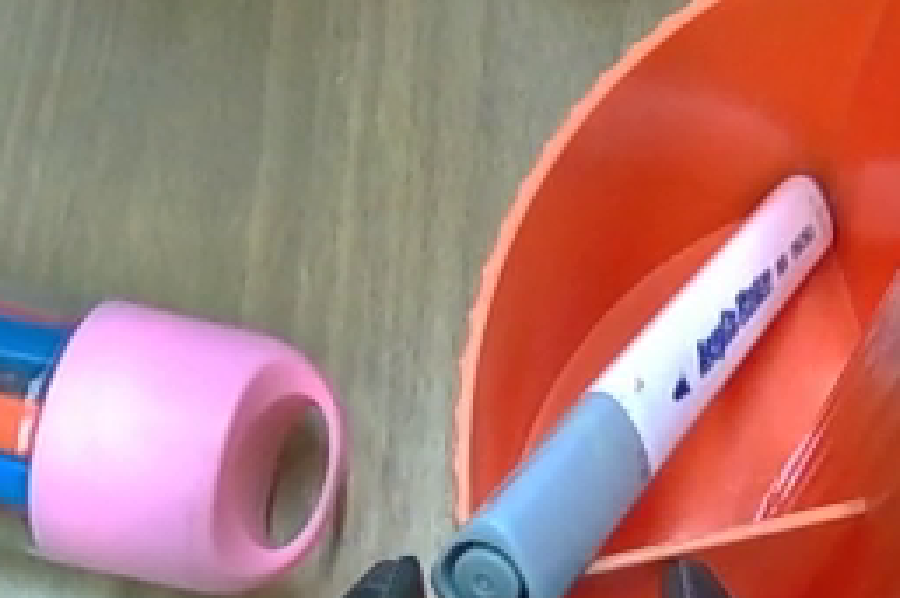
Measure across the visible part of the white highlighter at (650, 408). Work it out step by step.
Actual size: about 1.2 cm
Edges: (604, 372), (684, 435)
Apparent size = sqrt((684 - 604)^2 + (435 - 372)^2) = 102 px
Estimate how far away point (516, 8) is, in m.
0.28
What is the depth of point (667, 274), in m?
0.21
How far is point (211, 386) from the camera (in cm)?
20.6
